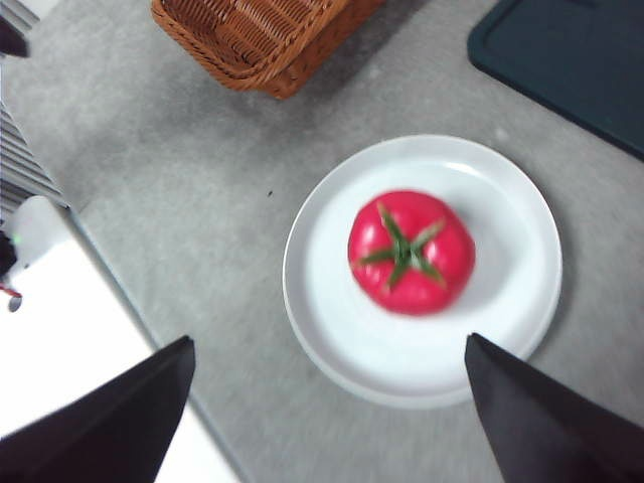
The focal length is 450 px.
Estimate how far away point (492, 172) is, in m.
0.314
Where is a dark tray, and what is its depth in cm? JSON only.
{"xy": [571, 54], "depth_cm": 33.0}
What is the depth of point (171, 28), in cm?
41.2
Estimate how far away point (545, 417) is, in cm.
8.4
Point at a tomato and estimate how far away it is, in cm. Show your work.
Location: (413, 256)
Edges: (348, 253), (474, 253)
Size in the image = 474 - 348 = 126 px
Real size ≈ 7.5 cm
Depth = focal length · real size / size in the image = 450 · 7.5 / 126 = 26.8 cm
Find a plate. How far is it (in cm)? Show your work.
Location: (400, 361)
Edges: (305, 351), (536, 188)
Size in the image = √((536 - 305)² + (351 - 188)²) = 283 px
Real size ≈ 18.6 cm
Depth = focal length · real size / size in the image = 450 · 18.6 / 283 = 29.6 cm
